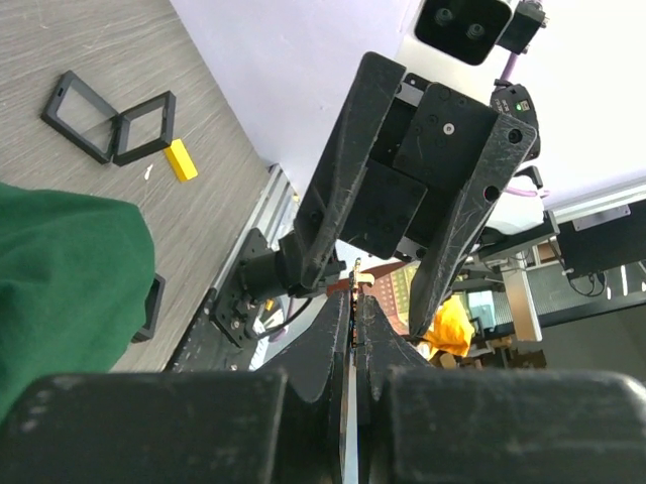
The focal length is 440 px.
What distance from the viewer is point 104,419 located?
0.033 meters

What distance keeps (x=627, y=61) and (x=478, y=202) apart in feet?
2.098

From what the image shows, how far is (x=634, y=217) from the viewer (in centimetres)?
87.5

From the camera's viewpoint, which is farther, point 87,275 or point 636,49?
point 636,49

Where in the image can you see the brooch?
(357,274)

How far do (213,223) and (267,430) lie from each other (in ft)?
1.973

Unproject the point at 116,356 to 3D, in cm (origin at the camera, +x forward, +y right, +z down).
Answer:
(34.5, -15.7, 8.8)

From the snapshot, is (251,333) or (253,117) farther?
(253,117)

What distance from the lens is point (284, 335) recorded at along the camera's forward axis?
0.696m

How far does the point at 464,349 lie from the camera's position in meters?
1.689

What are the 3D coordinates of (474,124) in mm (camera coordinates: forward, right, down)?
(224, 80, -62)

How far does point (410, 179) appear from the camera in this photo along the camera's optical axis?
0.774 ft

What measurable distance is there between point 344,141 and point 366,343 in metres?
0.134

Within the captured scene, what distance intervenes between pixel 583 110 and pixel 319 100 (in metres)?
0.449

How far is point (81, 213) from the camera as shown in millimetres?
292

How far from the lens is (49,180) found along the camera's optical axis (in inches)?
15.98

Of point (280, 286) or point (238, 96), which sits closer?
point (280, 286)

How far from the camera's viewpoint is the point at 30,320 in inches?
9.29
